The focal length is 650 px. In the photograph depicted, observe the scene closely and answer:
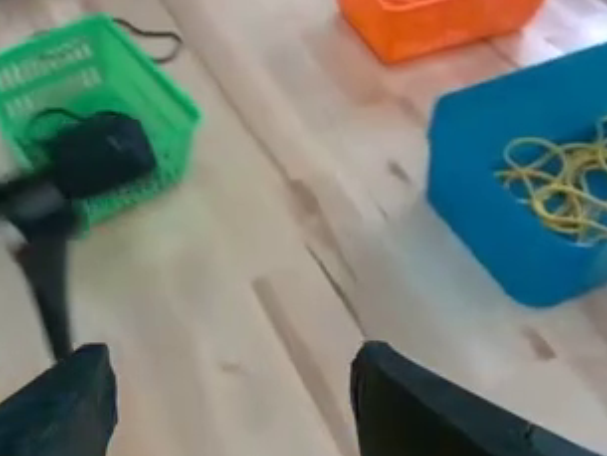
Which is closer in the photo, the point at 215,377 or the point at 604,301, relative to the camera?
the point at 215,377

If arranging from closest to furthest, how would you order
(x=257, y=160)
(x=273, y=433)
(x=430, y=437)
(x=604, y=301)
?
1. (x=430, y=437)
2. (x=273, y=433)
3. (x=604, y=301)
4. (x=257, y=160)

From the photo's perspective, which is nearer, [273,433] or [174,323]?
[273,433]

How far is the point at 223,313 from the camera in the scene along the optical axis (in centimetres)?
37.6

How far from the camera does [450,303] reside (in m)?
0.39

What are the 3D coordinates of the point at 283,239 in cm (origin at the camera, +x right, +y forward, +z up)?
(-1.4, 41.4, -0.8)

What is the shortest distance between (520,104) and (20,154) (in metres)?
0.31

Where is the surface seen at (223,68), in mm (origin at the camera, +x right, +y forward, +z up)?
(-65, 525, 127)

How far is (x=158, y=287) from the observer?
0.39 meters

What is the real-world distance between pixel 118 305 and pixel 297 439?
131 millimetres

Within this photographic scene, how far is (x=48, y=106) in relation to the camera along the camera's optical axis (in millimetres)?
479

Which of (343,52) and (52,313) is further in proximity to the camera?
(343,52)

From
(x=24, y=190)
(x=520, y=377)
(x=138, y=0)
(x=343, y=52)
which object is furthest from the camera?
(x=138, y=0)

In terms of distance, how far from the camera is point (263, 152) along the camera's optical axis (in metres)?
0.47

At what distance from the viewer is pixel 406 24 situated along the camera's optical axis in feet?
1.64

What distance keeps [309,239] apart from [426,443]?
0.33 m

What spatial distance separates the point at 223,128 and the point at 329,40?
13.5cm

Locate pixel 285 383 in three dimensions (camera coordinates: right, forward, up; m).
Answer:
(-0.010, 0.349, -0.083)

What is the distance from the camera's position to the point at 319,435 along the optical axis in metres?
0.33

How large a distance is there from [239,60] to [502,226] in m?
0.26

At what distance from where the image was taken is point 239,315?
376 millimetres

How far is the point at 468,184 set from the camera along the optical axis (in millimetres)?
388

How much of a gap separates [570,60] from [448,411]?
1.325ft
